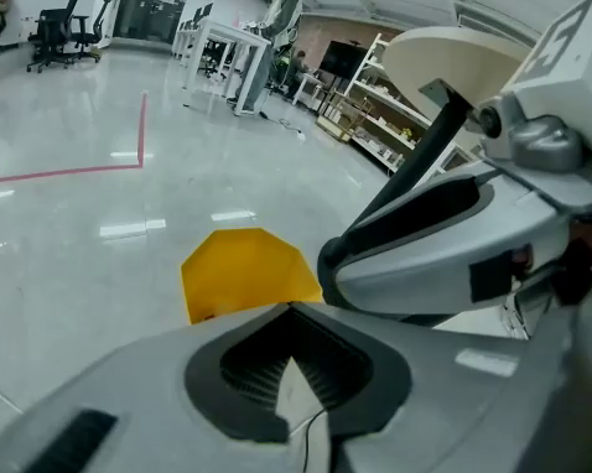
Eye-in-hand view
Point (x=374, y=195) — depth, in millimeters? approx. 1735mm
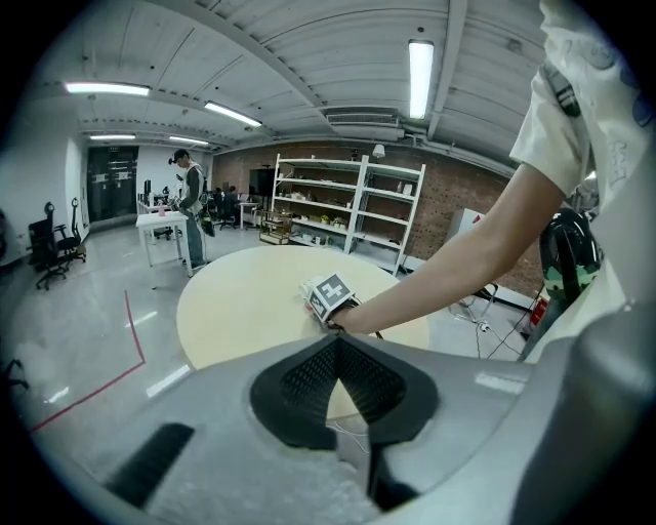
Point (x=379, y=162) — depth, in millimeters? approx. 2743mm
